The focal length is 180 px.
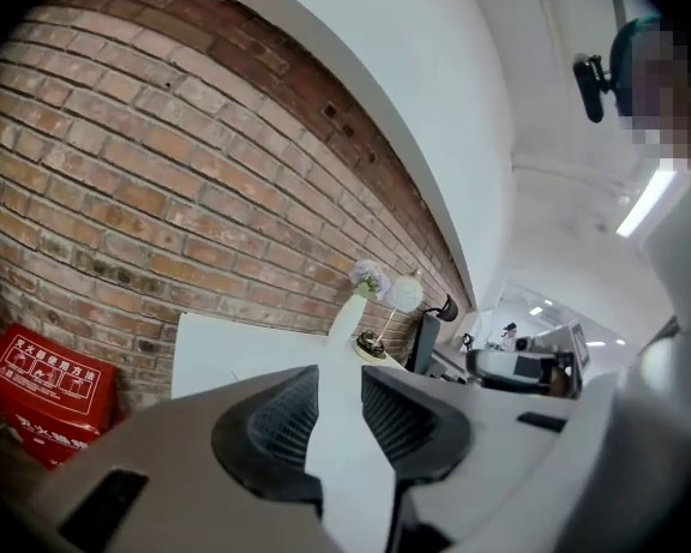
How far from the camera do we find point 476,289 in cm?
173.5

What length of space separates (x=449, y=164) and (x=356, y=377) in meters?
0.824

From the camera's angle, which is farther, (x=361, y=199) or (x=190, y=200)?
(x=361, y=199)

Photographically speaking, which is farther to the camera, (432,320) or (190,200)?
(432,320)

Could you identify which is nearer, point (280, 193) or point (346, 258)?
point (280, 193)

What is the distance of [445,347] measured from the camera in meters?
1.945

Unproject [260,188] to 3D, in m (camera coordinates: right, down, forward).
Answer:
(-0.197, -0.205, 0.377)

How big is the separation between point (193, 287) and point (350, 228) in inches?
18.85

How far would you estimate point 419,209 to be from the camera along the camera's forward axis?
30.64 inches

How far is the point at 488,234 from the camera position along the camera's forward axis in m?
1.316

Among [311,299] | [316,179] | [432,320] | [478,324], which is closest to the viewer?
[316,179]

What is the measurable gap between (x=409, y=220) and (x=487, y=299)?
2.754 metres

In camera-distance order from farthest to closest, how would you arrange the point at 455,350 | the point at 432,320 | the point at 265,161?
1. the point at 455,350
2. the point at 432,320
3. the point at 265,161

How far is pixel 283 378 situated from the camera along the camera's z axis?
0.085 m

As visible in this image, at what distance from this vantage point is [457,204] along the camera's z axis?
0.715 meters

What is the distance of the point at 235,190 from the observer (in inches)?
13.55

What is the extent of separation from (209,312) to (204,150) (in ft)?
1.244

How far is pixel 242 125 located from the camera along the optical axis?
0.295 meters

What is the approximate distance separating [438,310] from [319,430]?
45.57 inches

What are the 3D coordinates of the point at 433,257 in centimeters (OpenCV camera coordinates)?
(54.2, -11.8, 104.6)

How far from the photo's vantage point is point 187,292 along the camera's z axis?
1.145 feet

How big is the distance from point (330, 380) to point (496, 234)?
6.855 feet

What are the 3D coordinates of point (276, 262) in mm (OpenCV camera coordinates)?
(-186, -39, 469)
